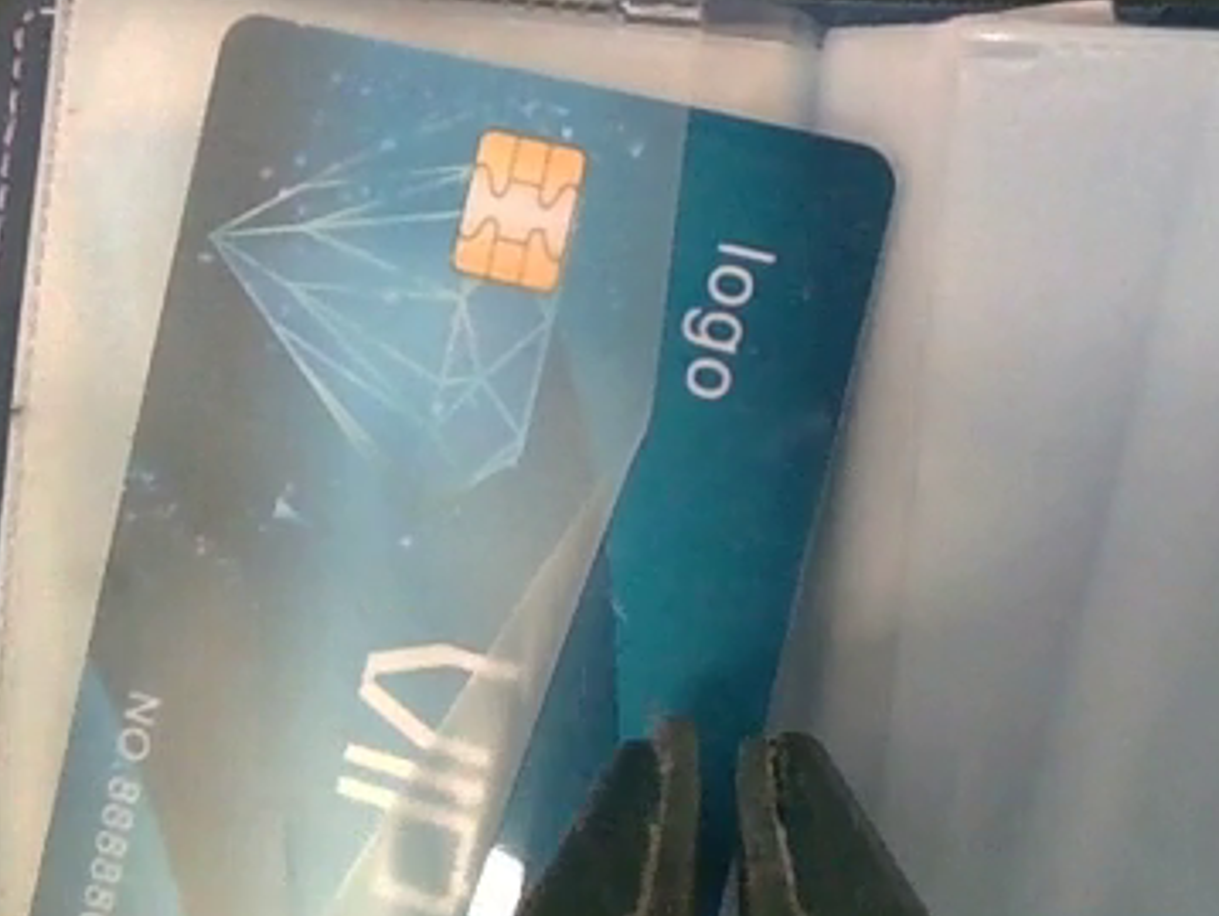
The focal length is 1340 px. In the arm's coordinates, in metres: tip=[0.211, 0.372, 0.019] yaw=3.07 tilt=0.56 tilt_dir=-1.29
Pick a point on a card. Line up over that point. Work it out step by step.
Card: pixel (495, 400)
Where the gripper would land: (719, 808)
Error right in the image ≈ -0.016 m
Error up in the image ≈ 0.029 m
Image right, in the arm's axes = (cos(yaw), sin(yaw)) = (cos(3.07), sin(3.07)) = (-0.997, 0.072)
Image up, in the arm's axes = (-sin(yaw), cos(yaw)) = (-0.072, -0.997)
Move = error right · image right + error up · image up = -0.016 · (-0.997, 0.072) + 0.029 · (-0.072, -0.997) = (0.014, -0.030) m
Goal = tip + move = (0.211, 0.372) + (0.014, -0.030) = (0.225, 0.342) m
Distance to move = √(0.014² + (-0.030)²) = 0.033 m
Already lined up (within 0.02 m)? 0.033 ≥ 0.02, so no
